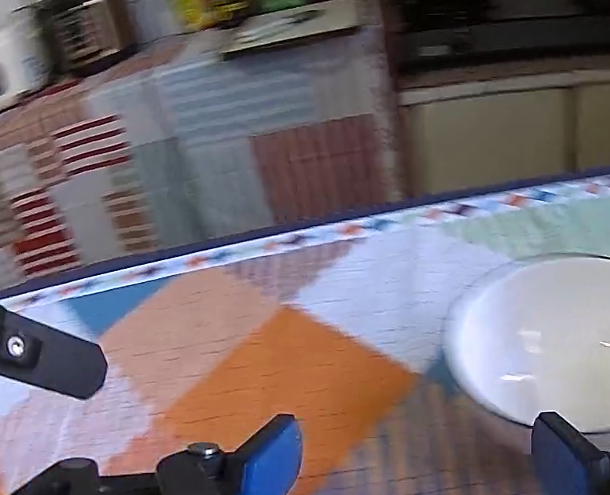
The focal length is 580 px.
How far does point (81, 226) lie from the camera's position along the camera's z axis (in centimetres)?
133.6

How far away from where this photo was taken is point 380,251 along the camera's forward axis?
43.9cm

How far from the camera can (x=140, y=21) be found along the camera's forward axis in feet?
4.840

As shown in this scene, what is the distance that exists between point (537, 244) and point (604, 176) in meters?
0.119

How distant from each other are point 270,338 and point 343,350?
0.181ft

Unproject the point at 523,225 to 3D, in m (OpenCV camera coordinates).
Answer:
(0.162, -0.018, 0.420)

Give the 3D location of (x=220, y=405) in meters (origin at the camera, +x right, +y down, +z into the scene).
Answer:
(-0.054, 0.095, 0.351)

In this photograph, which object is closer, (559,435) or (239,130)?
(559,435)

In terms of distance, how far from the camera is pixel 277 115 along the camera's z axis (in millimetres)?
1167

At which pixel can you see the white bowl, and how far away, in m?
(576, 344), 0.276 m

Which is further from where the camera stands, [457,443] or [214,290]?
[214,290]

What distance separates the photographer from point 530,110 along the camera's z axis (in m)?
1.118

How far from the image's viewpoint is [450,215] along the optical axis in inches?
17.92

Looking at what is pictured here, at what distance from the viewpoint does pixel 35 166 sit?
1.257 m

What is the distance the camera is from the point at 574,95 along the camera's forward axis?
3.569ft

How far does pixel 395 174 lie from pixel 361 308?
86.6cm

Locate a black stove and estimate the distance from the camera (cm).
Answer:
[549,26], 107.6 cm

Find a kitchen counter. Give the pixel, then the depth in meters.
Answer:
[281,120], 1.171 meters

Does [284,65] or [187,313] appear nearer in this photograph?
[187,313]

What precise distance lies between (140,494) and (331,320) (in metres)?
0.305
